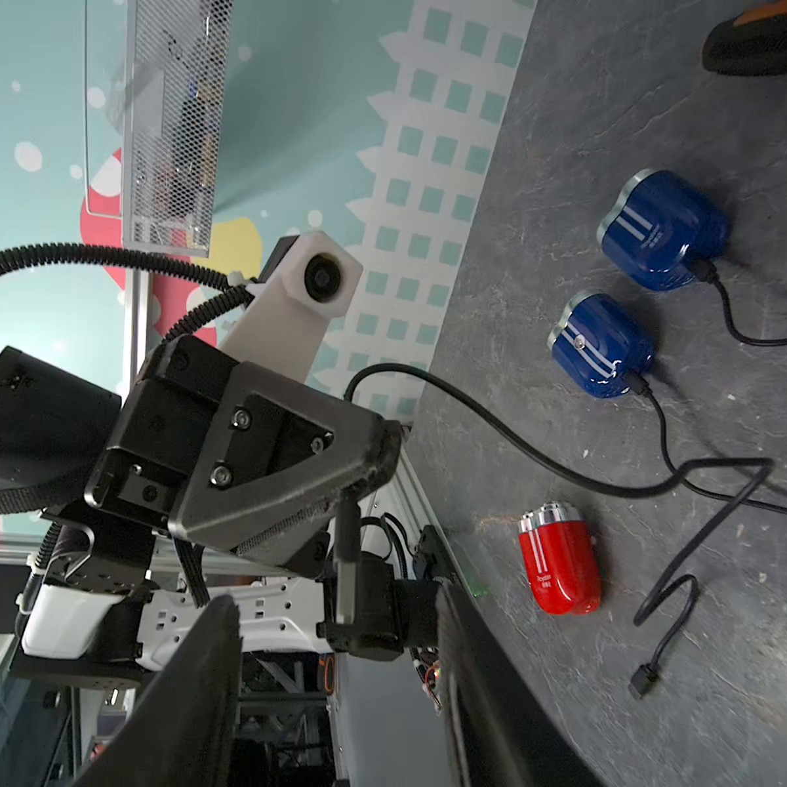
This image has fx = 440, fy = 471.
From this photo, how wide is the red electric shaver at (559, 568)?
49 mm
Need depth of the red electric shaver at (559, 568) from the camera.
313 mm
